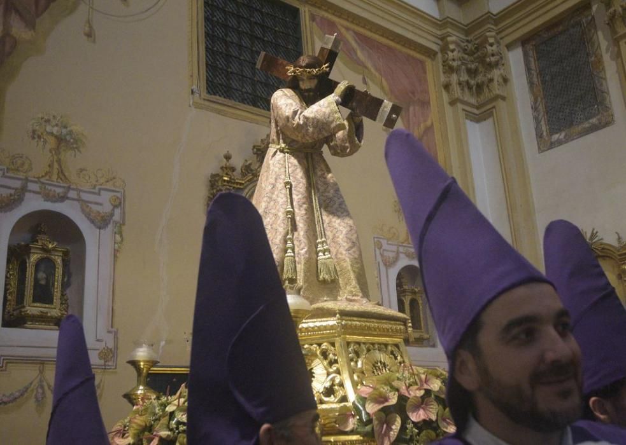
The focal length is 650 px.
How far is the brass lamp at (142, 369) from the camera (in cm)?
319.5
